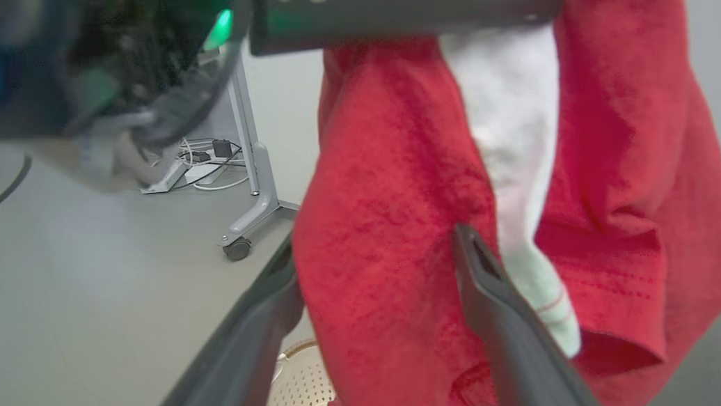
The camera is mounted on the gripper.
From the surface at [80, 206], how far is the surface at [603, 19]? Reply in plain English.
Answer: The Euclidean distance from the surface at [80, 206] to the surface at [603, 19] measures 140.2 centimetres.
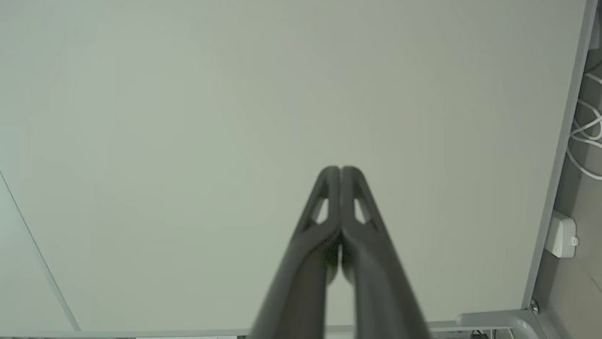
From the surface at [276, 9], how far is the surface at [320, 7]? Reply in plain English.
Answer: The Euclidean distance from the surface at [276, 9] to the surface at [320, 7] measures 7.3 centimetres.
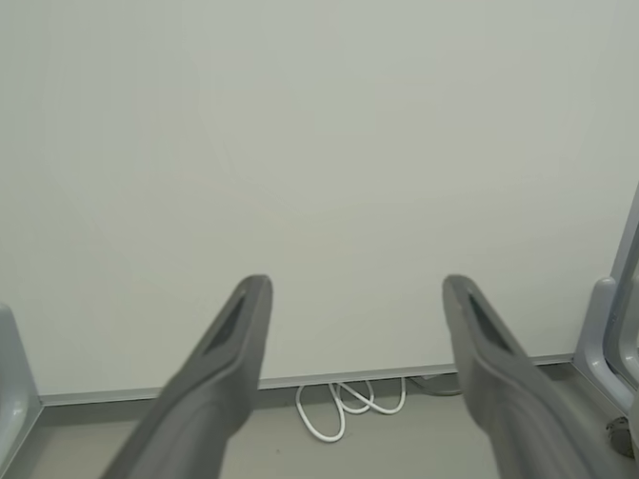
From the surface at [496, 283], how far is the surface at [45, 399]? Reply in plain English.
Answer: The Euclidean distance from the surface at [496, 283] to the surface at [45, 399] measures 72.0 centimetres.
